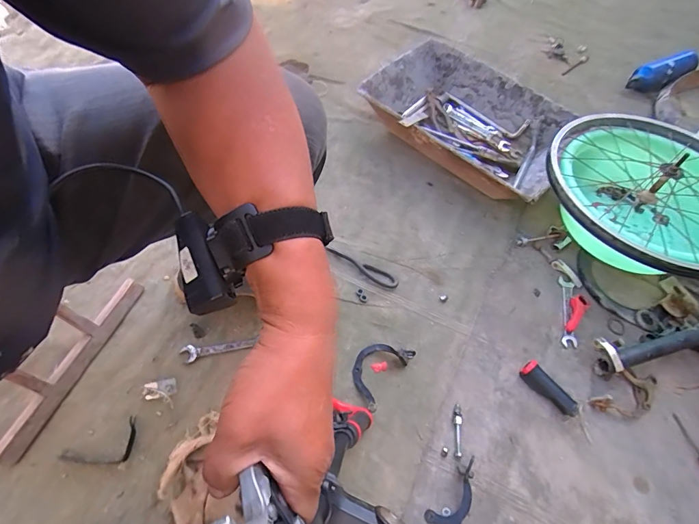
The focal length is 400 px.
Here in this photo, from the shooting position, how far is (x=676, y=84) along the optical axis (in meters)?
1.036

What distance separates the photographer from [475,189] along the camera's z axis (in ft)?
3.002

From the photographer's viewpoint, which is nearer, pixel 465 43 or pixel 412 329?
pixel 412 329

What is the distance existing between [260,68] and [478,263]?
657mm

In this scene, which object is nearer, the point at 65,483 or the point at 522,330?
the point at 65,483

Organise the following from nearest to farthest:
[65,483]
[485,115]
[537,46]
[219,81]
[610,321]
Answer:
[219,81]
[65,483]
[610,321]
[485,115]
[537,46]

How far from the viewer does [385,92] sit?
98.7cm

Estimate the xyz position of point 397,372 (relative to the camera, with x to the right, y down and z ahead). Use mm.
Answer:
(85, 195, 702)

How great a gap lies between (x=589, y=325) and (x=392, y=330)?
372 millimetres

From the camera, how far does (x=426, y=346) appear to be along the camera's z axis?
732 millimetres

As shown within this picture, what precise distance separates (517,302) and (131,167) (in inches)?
27.32

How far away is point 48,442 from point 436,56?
1.157m

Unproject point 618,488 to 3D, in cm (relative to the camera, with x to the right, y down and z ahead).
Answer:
(41.4, 34.8, 61.2)

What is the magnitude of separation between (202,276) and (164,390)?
1.579ft

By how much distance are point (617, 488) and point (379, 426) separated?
1.227 ft

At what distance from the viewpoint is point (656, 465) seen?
63.1cm

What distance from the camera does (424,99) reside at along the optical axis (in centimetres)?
102.8

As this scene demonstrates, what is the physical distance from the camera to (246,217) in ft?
0.833

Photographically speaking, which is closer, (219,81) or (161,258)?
(219,81)

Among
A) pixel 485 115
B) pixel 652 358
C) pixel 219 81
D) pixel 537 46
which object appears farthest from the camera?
pixel 537 46

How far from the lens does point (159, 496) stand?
562mm

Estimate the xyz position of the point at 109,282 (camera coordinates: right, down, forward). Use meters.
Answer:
(-0.459, 0.039, 0.761)

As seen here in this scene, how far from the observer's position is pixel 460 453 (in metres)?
0.633
